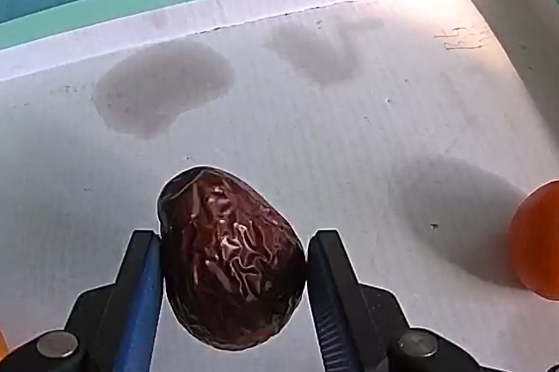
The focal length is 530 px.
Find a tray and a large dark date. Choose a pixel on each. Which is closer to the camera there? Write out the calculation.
Tray: at (396, 88), depth: about 19.8 cm
Large dark date: at (234, 270), depth: about 10.8 cm
Comparison: 10.8 < 19.8
Answer: large dark date
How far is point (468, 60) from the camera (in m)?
0.20
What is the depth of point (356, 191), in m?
0.17
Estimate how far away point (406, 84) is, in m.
0.20
